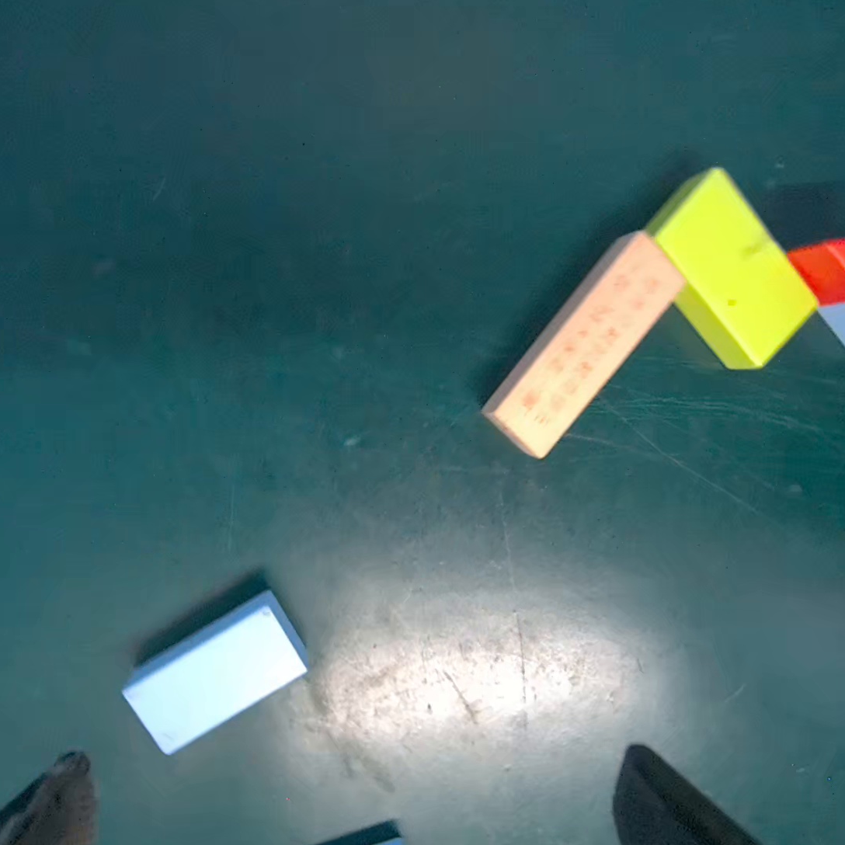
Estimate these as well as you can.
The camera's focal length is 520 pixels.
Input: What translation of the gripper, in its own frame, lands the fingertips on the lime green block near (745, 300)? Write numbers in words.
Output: Right by thirteen centimetres / up by five centimetres / forward by twelve centimetres.
